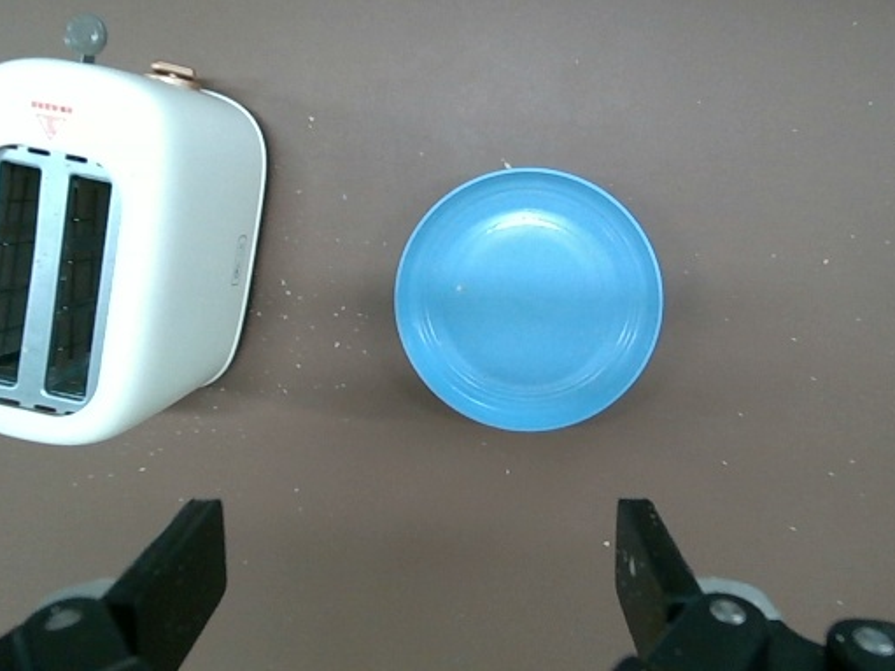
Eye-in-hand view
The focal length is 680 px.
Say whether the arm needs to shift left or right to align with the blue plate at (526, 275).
right

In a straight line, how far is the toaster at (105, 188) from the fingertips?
around 32.0 cm

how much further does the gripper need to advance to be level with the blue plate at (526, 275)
around 35.3 cm

